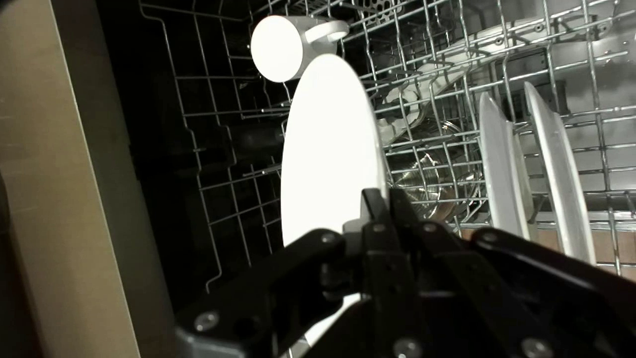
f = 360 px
distance from camera to point (x=263, y=166)?
Options: 653 millimetres | 437 millimetres
653 millimetres
Which is nearest the camera out of point (x=179, y=335) and point (x=458, y=256)?
Options: point (x=458, y=256) | point (x=179, y=335)
point (x=179, y=335)
What distance is point (x=68, y=20) from the camera at?
Options: 751 millimetres | 363 millimetres
363 millimetres
Point (x=540, y=21) — depth?
Options: 405 millimetres | 848 millimetres
405 millimetres
Along the viewing direction, how far away is point (x=397, y=174)?
Options: 952 millimetres | 531 millimetres
531 millimetres
Point (x=204, y=203) — depth?
Options: 560 millimetres | 1096 millimetres | 2145 millimetres | 286 millimetres
560 millimetres
Estimate the real-world distance between point (x=263, y=166) and point (x=179, y=335).
Options: 985 millimetres | 580 millimetres | 1673 millimetres
580 millimetres
